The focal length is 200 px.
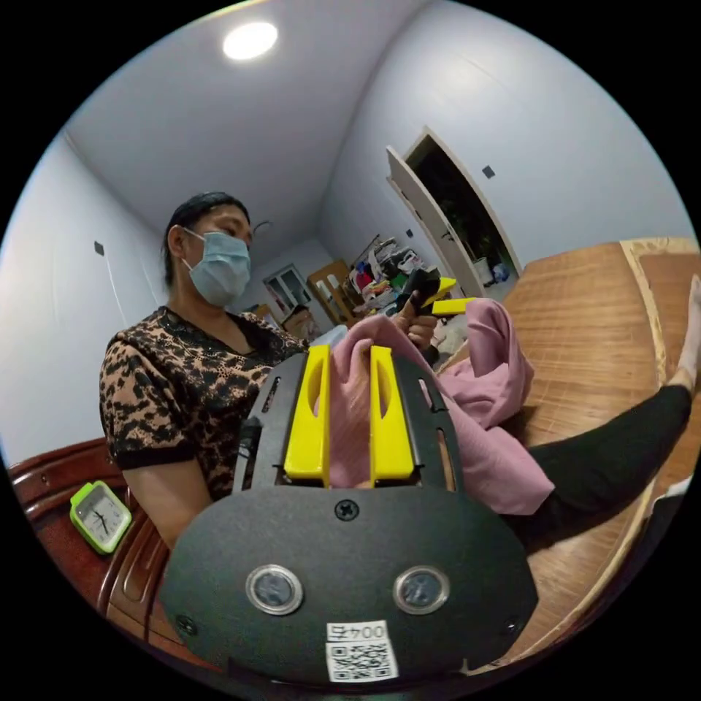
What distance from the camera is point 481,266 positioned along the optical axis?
3103 millimetres

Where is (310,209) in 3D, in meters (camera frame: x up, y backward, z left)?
(3.659, -4.307, 0.957)

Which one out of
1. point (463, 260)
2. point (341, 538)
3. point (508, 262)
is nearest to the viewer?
point (341, 538)

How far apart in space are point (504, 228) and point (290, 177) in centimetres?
356.8

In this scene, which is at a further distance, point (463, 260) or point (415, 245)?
point (415, 245)

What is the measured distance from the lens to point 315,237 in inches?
233.60

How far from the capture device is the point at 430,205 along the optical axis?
5.852 ft

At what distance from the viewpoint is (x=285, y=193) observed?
325.5 centimetres

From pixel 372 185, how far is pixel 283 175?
5.227 feet

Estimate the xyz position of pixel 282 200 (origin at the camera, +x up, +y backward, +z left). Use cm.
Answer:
(324.6, -343.0, 138.3)

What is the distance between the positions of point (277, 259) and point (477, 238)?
216.91 inches

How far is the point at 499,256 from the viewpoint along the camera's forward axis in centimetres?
282.8

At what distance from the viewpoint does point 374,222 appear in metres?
3.49

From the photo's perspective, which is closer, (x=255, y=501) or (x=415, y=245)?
(x=255, y=501)

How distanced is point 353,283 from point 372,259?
1.13 m

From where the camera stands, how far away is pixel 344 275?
546.1cm

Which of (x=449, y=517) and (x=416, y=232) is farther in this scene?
(x=416, y=232)

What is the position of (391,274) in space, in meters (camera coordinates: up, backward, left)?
(1.380, -3.305, -0.723)

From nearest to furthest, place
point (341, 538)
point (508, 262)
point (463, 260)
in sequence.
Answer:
point (341, 538), point (463, 260), point (508, 262)

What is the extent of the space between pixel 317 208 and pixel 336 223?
2.136ft

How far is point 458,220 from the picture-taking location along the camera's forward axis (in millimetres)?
2794

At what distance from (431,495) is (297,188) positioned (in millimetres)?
4801

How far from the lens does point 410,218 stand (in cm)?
278.6
